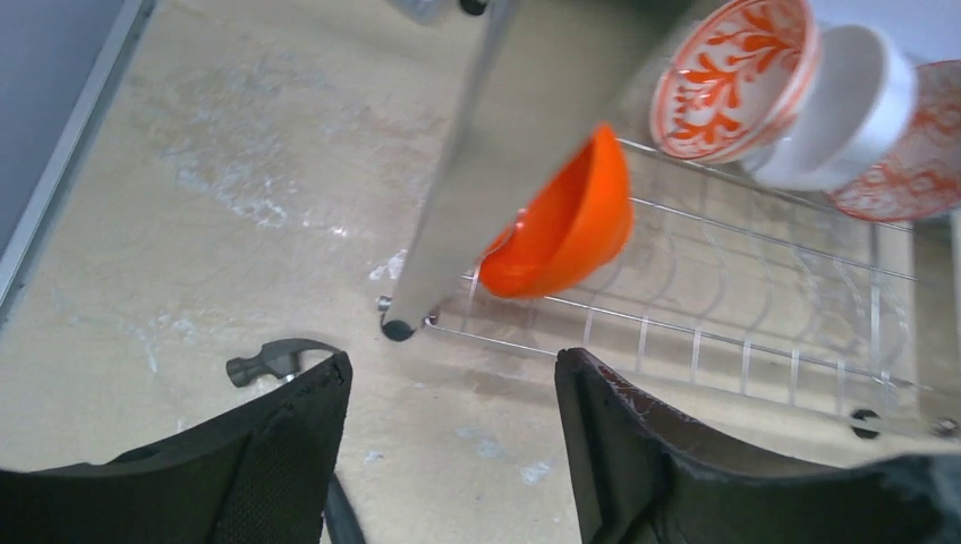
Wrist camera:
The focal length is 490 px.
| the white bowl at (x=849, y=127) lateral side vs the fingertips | right |
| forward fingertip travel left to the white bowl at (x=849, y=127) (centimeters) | 19.4 |
